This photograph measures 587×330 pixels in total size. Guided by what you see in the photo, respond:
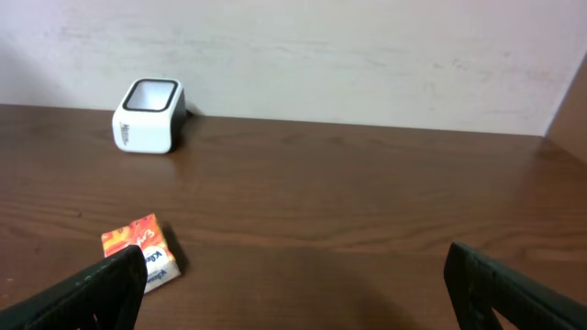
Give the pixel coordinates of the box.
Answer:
(142, 253)

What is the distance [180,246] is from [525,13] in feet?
2.13

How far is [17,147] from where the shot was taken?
0.46 metres

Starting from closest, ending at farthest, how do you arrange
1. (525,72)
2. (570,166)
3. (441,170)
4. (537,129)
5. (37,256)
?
(37,256)
(441,170)
(570,166)
(525,72)
(537,129)

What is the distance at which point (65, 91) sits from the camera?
584 millimetres

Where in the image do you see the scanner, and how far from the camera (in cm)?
(148,115), 44.2 cm

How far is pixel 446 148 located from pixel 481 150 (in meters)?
0.07

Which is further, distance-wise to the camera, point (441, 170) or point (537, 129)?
point (537, 129)

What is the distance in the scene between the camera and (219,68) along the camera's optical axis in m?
0.56

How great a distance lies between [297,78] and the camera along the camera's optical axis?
565mm

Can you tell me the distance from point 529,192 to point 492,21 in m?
0.30

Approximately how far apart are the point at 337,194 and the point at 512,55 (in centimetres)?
43.9

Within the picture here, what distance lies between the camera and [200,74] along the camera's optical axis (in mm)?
564

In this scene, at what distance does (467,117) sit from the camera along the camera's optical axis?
602mm

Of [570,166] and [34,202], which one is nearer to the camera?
[34,202]

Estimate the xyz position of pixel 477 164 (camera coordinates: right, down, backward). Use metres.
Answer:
(0.316, 0.001, -0.500)

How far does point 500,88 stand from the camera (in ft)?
1.87

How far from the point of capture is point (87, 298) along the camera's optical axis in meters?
0.07

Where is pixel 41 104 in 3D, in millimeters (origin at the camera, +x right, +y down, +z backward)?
(-506, -121, -598)
